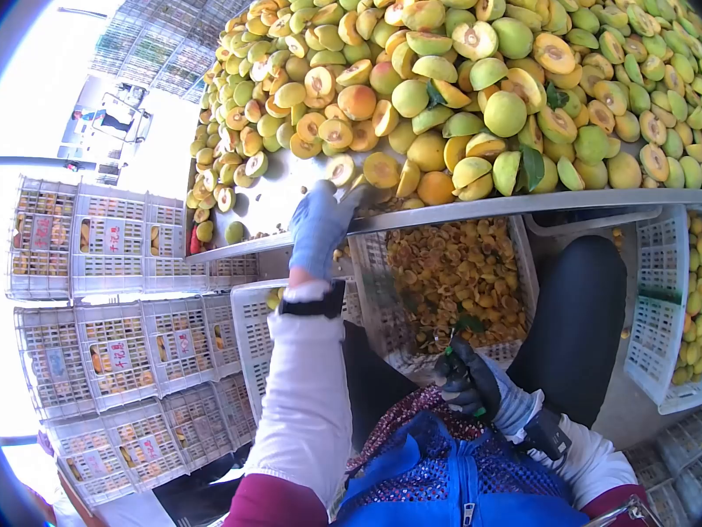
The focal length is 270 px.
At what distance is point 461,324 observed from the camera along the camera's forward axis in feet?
2.08

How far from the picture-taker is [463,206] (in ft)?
1.06

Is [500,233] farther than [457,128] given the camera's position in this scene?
Yes

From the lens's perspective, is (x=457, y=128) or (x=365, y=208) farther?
(x=365, y=208)

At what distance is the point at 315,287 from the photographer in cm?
31.2

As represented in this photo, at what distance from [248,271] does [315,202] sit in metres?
0.88

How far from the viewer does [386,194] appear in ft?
1.35

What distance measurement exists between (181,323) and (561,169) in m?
1.15

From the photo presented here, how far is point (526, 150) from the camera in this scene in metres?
0.25

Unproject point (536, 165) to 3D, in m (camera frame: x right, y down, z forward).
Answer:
(0.215, -0.117, 0.246)

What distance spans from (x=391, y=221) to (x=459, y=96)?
7.86 inches

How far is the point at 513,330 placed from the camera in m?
0.59

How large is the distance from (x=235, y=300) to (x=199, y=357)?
32.1 cm

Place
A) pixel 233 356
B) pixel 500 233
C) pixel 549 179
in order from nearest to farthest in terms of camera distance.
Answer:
pixel 549 179 → pixel 500 233 → pixel 233 356

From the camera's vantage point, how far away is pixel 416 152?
0.37 metres

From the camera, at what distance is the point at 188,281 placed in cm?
85.4

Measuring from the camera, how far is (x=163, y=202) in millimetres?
762

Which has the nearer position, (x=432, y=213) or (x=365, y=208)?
(x=432, y=213)

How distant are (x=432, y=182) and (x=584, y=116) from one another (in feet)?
0.88

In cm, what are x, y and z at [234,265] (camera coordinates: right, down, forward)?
(-48.8, 0.9, 105.5)

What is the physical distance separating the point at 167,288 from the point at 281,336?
724 millimetres

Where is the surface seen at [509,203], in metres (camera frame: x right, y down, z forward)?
(0.198, -0.078, 0.293)

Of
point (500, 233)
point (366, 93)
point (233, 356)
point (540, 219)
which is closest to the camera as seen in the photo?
point (366, 93)
